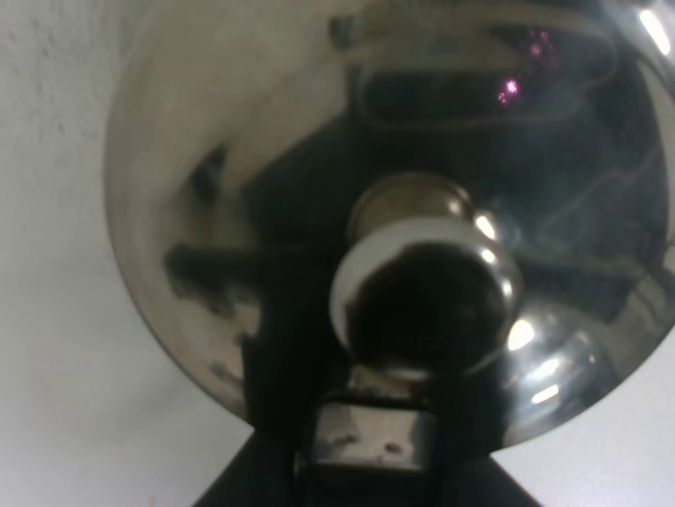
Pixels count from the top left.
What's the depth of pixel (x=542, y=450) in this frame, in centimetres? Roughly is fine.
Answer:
about 20 centimetres
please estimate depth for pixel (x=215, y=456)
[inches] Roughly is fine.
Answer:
about 8 inches
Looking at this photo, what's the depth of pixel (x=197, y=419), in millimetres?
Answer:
about 199 millimetres
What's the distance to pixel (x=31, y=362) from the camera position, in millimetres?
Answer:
about 192 millimetres
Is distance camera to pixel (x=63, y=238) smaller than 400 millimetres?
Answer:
yes
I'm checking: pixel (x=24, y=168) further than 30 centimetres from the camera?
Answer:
no
